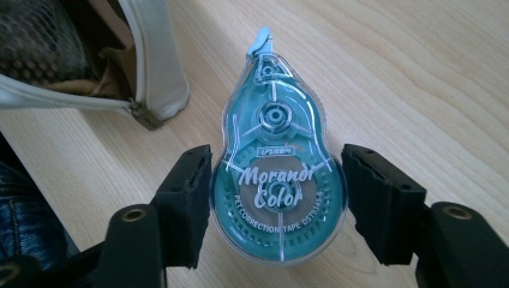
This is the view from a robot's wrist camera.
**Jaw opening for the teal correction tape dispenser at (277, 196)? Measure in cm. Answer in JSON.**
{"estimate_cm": 3.7}

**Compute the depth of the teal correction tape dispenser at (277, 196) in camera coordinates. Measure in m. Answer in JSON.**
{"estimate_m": 0.082}

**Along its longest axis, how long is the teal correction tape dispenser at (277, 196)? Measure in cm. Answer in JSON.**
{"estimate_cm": 6.3}

